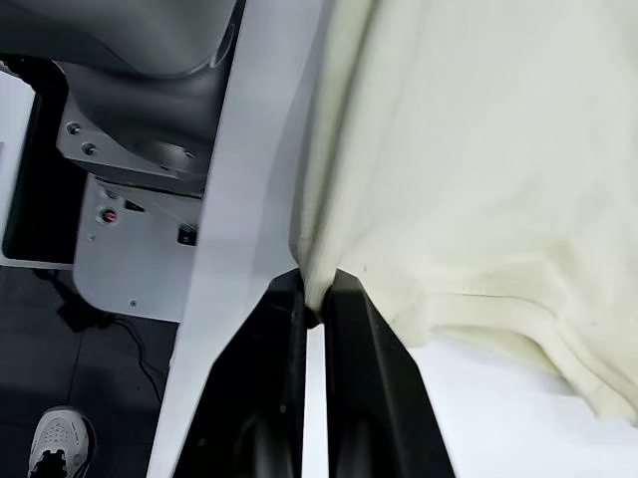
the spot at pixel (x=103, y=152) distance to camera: 25.9 cm
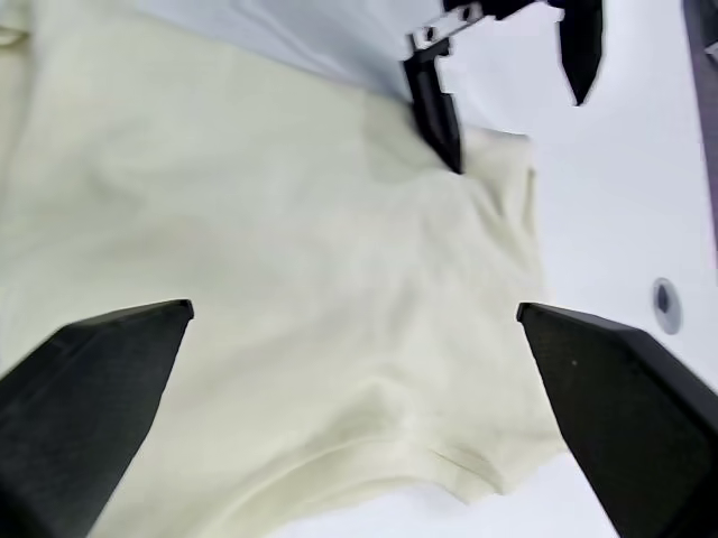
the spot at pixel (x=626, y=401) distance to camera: 6.0 cm
